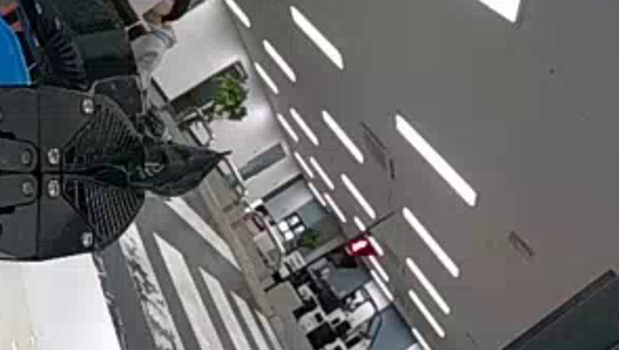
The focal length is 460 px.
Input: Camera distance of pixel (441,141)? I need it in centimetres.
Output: Approx. 441.1 centimetres.
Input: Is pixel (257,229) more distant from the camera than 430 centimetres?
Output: Yep.
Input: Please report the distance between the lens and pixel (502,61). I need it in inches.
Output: Approx. 117.1 inches.
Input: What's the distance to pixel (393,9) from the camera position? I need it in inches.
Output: Approx. 149.8 inches.
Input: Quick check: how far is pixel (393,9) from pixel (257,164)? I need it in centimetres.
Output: Approx. 408.2 centimetres.
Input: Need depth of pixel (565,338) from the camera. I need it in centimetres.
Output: Approx. 148.5 centimetres.
